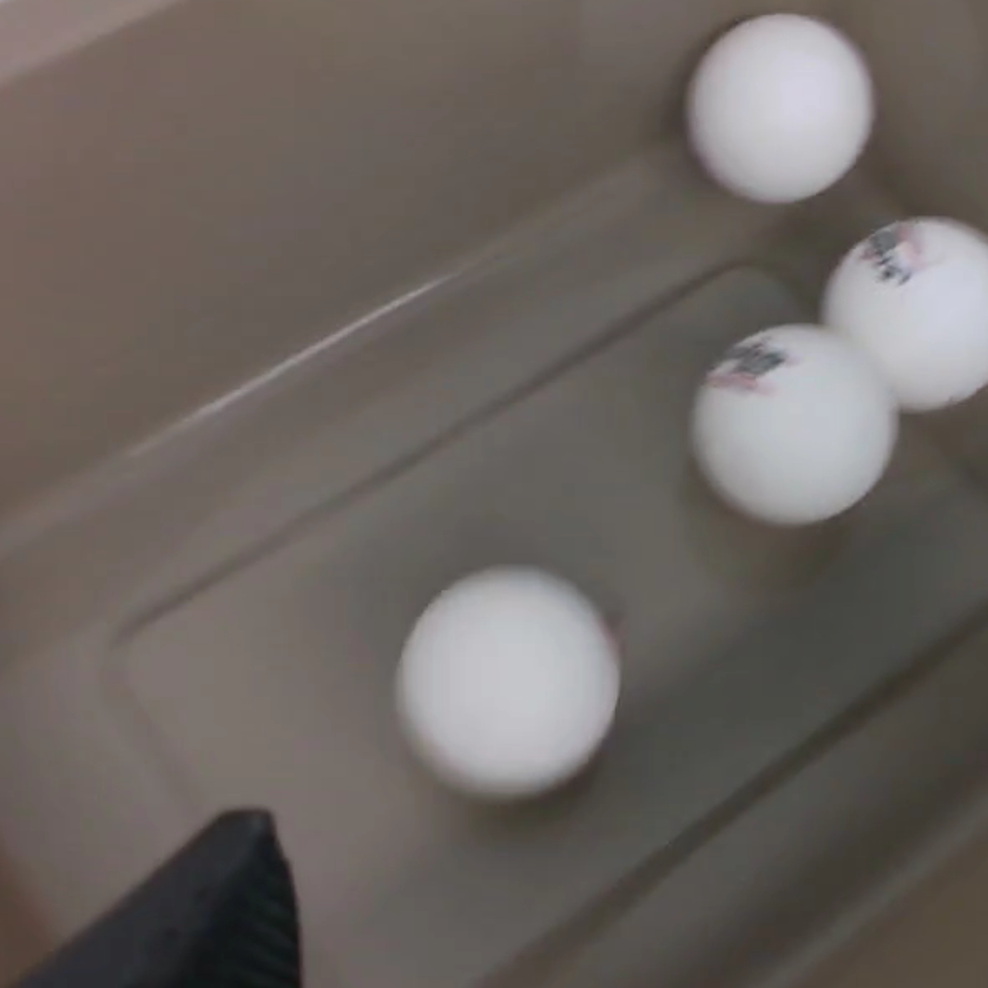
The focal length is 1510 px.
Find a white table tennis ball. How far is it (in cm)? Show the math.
Pixel: (783, 94)
Endpoints: (780, 15), (780, 203)
Apparent size = 203 - 15 = 188 px
Real size ≈ 3.9 cm
Distance from the camera = focal length × real size / apparent size = 1510 × 3.9 / 188 = 31.3 cm
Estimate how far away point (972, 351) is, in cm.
30.8
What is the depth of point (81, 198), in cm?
25.9
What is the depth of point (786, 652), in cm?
30.8
